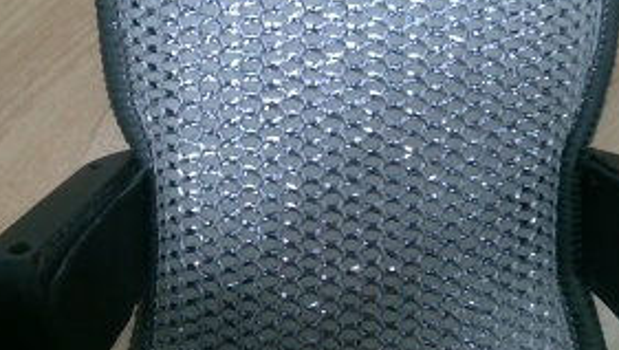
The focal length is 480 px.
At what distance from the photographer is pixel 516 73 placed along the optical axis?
0.076 m

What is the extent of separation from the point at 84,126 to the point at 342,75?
6.6cm

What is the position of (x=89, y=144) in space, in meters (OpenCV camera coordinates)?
(-0.051, -0.007, 0.110)

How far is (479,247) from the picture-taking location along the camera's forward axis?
8.0cm

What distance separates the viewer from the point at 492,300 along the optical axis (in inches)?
3.23

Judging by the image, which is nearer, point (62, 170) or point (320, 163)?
point (320, 163)

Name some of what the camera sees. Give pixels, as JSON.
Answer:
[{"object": "silver mesh insole", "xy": [360, 152]}]

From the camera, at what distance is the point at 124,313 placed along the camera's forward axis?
7.8 centimetres

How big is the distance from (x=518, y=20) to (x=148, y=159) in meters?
0.065

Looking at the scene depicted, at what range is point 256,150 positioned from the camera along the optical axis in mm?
78

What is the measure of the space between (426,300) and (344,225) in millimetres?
19

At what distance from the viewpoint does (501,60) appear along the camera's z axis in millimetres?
76

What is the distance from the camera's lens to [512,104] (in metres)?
0.077

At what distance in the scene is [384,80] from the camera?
0.076 metres

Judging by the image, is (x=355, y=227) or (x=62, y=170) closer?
(x=355, y=227)

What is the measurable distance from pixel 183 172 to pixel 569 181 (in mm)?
65

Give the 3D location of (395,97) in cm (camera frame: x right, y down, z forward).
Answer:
(1.4, -1.3, 7.7)
